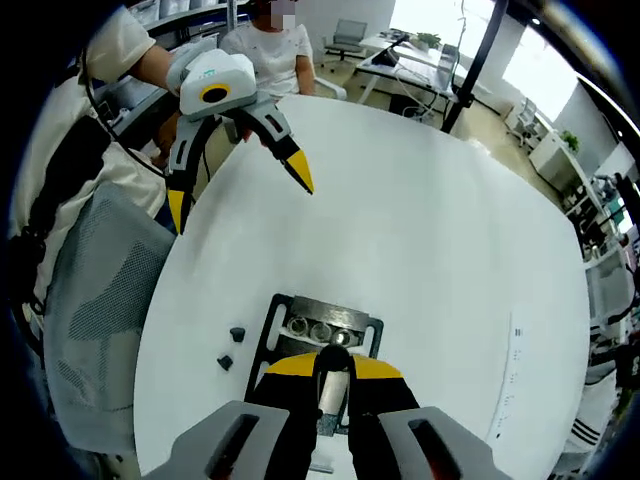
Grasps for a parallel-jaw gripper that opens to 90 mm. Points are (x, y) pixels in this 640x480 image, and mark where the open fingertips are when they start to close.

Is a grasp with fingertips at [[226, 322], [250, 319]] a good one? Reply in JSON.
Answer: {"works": false, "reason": "misses"}

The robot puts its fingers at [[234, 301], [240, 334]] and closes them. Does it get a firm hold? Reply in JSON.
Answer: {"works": false, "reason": "finger_hits_object"}

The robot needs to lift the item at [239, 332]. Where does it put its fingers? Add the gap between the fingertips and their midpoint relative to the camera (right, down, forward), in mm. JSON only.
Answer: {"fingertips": [[227, 334], [251, 335]], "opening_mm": 30, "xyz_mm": [-109, 95, 223]}

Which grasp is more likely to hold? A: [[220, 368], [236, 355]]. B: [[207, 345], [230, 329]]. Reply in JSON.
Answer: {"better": "A", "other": "misses"}

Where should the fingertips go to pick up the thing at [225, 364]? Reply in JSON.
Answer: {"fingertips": [[218, 369], [237, 352]]}

